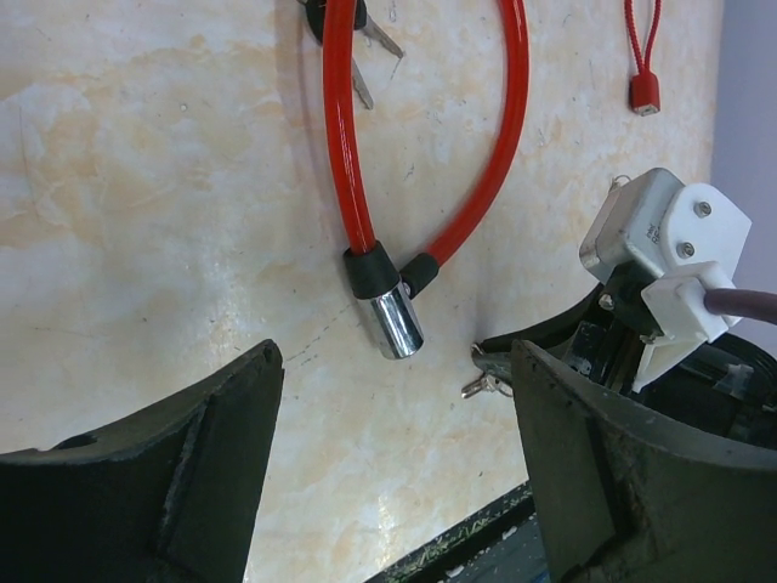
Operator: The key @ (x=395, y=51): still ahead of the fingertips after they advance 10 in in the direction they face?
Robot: No
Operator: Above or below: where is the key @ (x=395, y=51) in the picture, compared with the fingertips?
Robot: Above
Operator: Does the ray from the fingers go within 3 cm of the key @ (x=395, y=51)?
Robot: Yes
